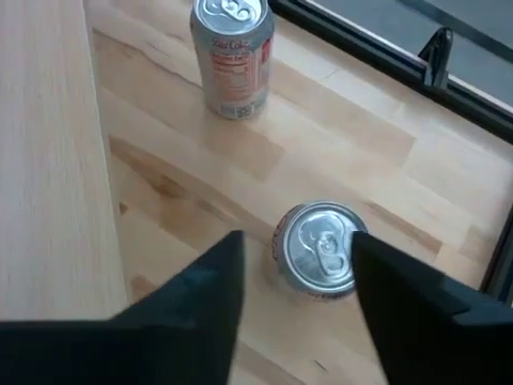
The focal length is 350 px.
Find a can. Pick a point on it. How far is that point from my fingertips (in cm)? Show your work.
Where the fingertips would meet: at (307, 248), depth ~ 10.9 cm
Can: at (231, 22), depth ~ 25.0 cm
Forward = object depth - fingertip depth = 25.0 - 10.9 = 14.1 cm
Right of the fingertips ~ -4.1 cm
Down from the fingertips ~ -13.8 cm
Distance = sqrt(forward**2 + right**2 + down**2) = sqrt(14.1**2 + (-4.1)**2 + (-13.8)**2) = 20.2 cm
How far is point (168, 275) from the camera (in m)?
0.314
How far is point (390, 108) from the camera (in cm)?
37.8
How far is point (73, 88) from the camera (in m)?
0.201
